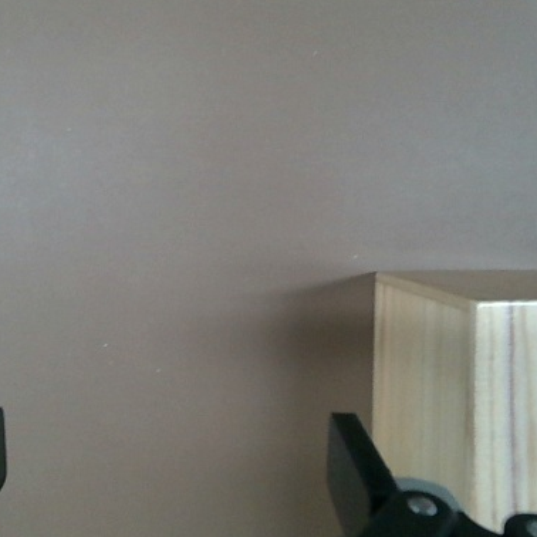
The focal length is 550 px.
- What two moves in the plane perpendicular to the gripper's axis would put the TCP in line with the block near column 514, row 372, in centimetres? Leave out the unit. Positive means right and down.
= [+25.5, +6.8]
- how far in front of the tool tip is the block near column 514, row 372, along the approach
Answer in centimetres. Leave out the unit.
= 25.9
